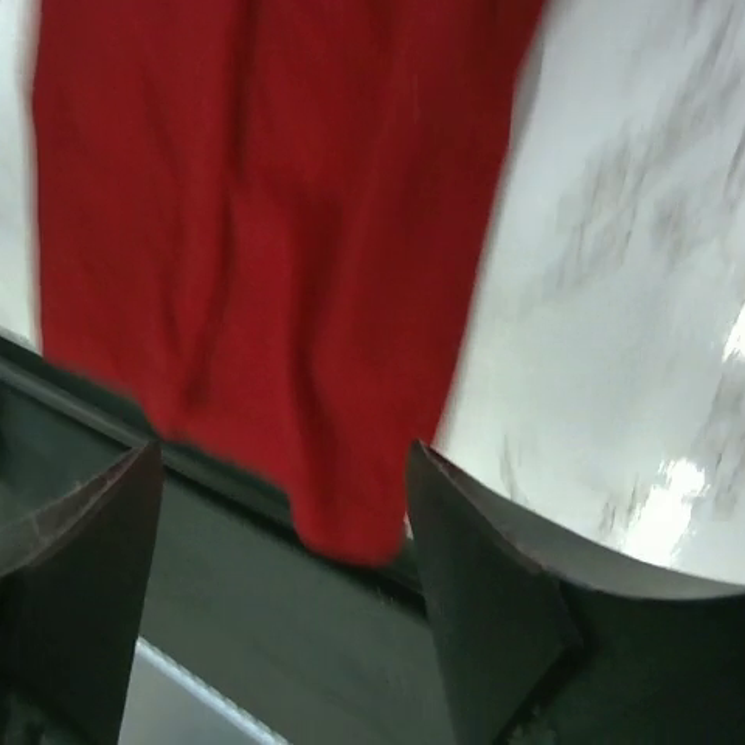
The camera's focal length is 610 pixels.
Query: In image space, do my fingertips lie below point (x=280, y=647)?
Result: no
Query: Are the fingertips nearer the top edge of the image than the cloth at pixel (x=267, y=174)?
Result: no
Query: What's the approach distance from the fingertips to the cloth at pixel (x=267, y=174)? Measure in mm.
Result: 128 mm
